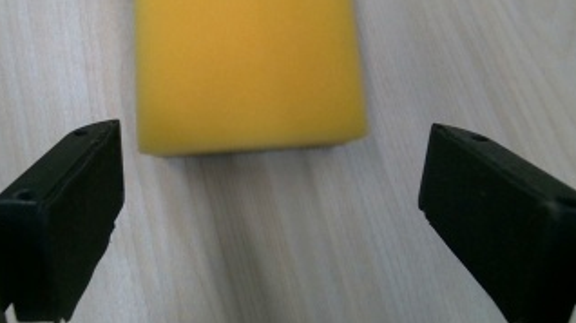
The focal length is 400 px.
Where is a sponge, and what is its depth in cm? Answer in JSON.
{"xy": [243, 11], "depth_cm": 12.3}
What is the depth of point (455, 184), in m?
0.07
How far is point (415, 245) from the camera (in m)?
0.15
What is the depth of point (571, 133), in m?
0.15
